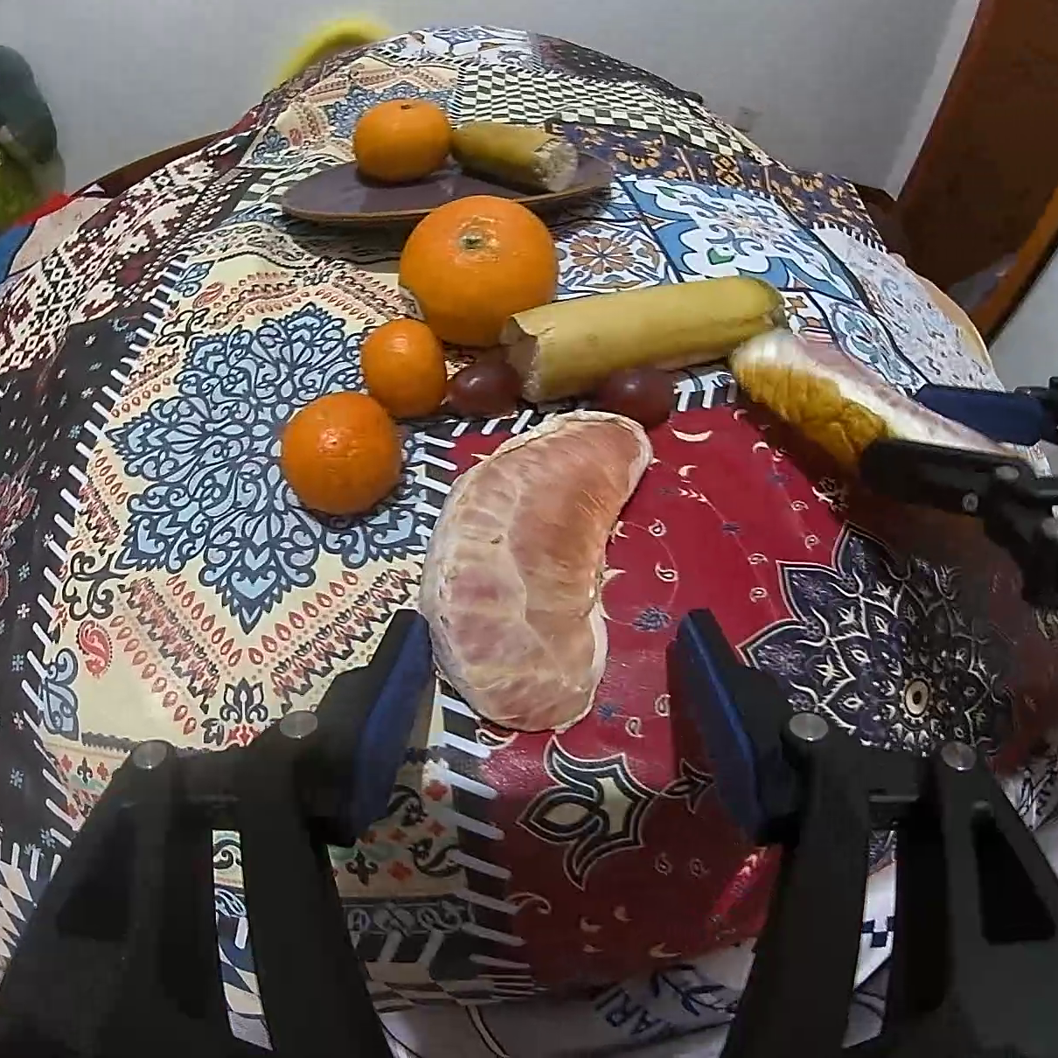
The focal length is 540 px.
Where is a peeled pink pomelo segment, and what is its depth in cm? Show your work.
Location: (530, 567)
Endpoints: (430, 541), (603, 581)
Size in pixels = sqrt((603 - 430)^2 + (581 - 541)^2) = 178 px
Actual size ≈ 4.5 cm
Distance = focal length * actual size / size in pixels = 540 * 4.5 / 178 = 13.7 cm
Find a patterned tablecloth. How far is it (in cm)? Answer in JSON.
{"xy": [189, 462], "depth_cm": 15.2}
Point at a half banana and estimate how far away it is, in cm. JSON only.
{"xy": [642, 331], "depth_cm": 17.8}
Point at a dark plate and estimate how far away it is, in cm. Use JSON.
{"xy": [346, 200], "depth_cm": 26.1}
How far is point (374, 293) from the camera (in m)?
0.219
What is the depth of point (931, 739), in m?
0.119
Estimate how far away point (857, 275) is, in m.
0.287
